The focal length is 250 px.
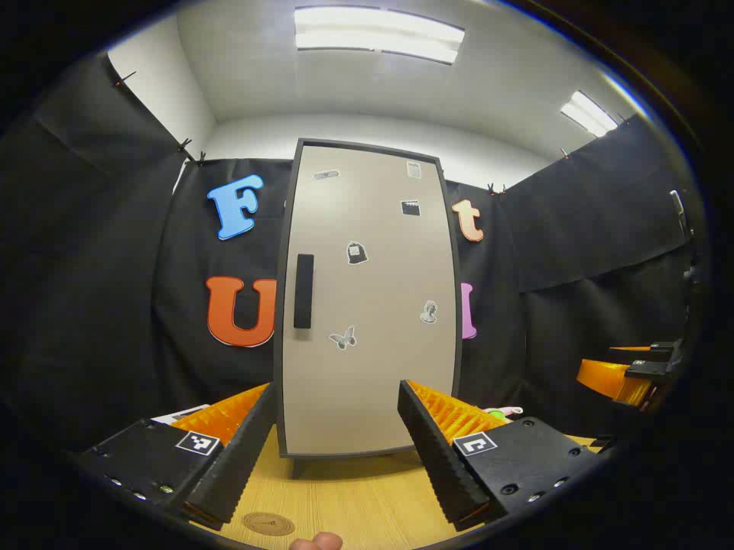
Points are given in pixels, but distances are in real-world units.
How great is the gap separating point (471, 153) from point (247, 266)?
2.135 metres

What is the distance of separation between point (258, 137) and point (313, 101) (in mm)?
667

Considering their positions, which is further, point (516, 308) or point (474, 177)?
point (474, 177)

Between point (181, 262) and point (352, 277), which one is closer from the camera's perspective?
point (352, 277)

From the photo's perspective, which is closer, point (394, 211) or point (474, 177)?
point (394, 211)

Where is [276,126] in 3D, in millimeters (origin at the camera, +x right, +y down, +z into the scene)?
(-780, -1536, 1713)

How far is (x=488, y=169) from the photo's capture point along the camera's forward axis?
1827 millimetres

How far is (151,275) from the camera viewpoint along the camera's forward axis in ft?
2.252

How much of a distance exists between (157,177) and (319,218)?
35.50 inches

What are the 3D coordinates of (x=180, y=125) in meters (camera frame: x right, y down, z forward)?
(-1.451, -1.390, 1.157)

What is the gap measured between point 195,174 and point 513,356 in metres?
1.923

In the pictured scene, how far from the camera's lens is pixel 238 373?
74.2 cm

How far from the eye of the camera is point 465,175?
1757mm

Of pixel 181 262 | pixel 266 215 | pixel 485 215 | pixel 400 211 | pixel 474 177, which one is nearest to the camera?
pixel 400 211

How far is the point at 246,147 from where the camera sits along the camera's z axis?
5.265ft

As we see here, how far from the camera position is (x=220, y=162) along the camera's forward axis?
1.016 m

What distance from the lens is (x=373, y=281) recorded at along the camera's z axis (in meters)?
0.493

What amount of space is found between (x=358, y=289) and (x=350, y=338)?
11.2 cm

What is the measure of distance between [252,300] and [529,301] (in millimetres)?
1243

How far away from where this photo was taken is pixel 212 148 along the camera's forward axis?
155.5 cm

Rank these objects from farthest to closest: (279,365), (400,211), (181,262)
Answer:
(181,262)
(400,211)
(279,365)

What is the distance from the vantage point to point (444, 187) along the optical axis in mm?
602

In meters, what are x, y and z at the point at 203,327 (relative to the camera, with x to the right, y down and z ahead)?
(-0.612, 0.228, 0.756)
